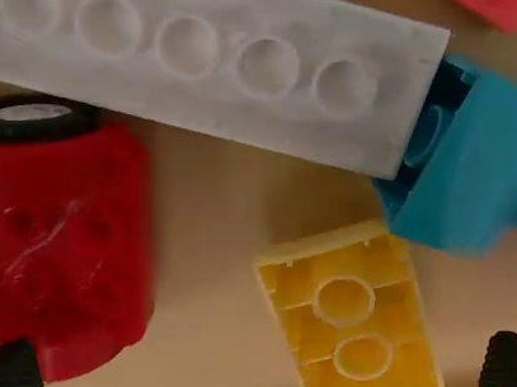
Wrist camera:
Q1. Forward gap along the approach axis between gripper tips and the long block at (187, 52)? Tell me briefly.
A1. The long block at (187, 52): 32 mm.

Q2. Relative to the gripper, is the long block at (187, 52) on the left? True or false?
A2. true

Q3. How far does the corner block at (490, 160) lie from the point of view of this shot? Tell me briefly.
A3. 87 mm.

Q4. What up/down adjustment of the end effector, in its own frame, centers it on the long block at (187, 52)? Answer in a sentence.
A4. Shift 52 mm up.

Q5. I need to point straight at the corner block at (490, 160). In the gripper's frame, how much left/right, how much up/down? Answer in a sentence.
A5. Go 40 mm right and 38 mm up.

